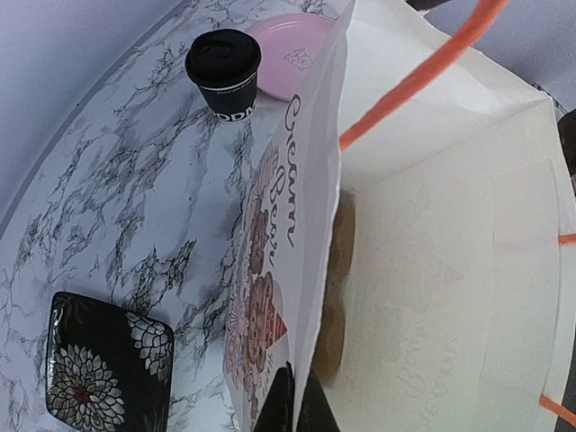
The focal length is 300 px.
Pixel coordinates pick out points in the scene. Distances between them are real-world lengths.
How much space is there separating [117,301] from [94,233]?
0.10 m

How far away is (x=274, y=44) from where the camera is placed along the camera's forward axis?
43.9 centimetres

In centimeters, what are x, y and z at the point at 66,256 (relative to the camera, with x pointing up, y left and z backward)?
(-4.9, 33.0, -35.4)

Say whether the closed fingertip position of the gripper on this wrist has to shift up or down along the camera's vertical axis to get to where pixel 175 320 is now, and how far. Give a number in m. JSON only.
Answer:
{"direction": "down", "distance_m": 0.069}

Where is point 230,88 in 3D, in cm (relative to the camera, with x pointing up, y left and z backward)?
(14.9, 7.0, -31.3)

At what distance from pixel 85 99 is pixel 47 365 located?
434 millimetres

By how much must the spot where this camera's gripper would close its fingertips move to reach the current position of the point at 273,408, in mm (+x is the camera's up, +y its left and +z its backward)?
(6, 6, 25)

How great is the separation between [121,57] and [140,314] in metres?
0.45

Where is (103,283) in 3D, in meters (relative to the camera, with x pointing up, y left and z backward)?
(-0.083, 0.255, -0.349)

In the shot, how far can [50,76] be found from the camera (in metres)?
0.34

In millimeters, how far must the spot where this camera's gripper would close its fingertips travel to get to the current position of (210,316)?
280

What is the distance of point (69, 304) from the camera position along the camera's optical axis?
12.59 inches

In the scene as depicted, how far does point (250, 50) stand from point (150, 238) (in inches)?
10.30

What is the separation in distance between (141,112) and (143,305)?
288 mm

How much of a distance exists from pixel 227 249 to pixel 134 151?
20.5cm

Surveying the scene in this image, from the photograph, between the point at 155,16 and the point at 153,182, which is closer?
the point at 153,182

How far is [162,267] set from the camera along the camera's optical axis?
35.8cm

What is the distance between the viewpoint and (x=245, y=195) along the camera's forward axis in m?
0.38

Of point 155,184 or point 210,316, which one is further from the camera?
point 155,184

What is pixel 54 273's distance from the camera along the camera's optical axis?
347 mm

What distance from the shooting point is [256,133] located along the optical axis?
0.41 meters

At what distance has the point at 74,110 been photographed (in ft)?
1.35

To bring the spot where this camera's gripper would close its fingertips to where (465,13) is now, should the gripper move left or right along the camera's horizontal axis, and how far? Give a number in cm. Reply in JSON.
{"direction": "right", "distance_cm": 34.9}

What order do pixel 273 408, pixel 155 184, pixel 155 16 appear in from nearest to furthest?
pixel 273 408 < pixel 155 184 < pixel 155 16

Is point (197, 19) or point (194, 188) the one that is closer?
point (194, 188)

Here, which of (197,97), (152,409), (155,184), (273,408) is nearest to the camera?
(273,408)

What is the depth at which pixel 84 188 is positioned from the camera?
1.242 ft
